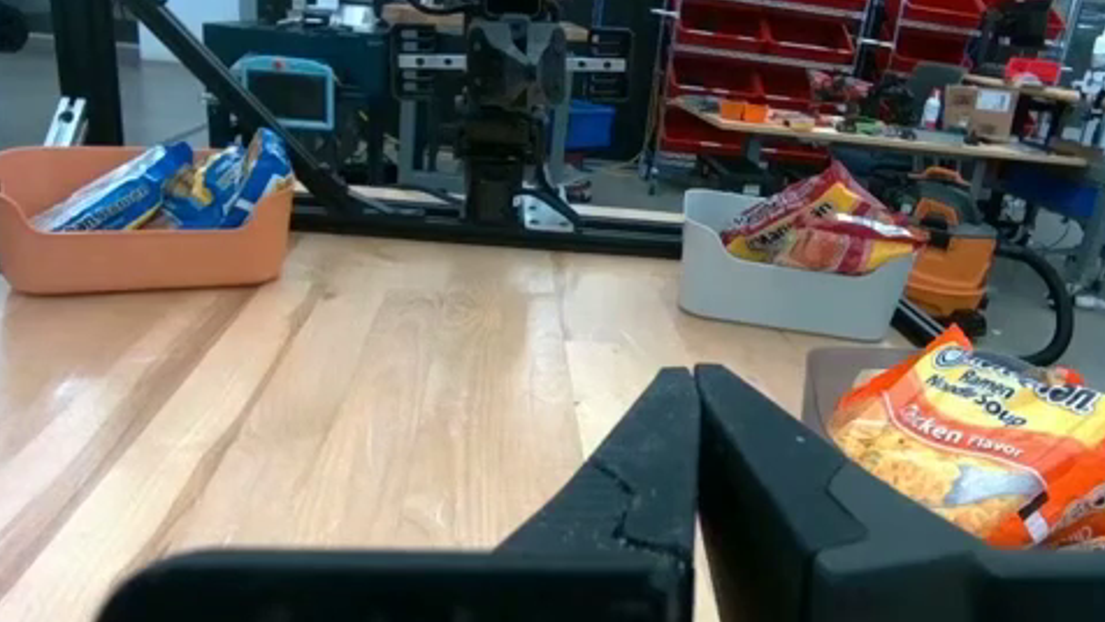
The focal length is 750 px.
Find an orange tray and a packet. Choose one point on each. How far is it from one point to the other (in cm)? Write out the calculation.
Orange tray: at (103, 261), depth ≈ 51.5 cm
Packet: at (999, 446), depth ≈ 31.5 cm
Offset in the image plane ≈ 52.3 cm
Depth offset = 51.5 − 31.5 = 20.0 cm
Straight-line distance = √(offset in the image plane² + depth offset²) = √(52.3² + 20.0²) = 56.0 cm
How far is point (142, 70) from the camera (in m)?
5.238
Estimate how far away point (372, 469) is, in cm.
38.9
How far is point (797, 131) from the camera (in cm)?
303.1
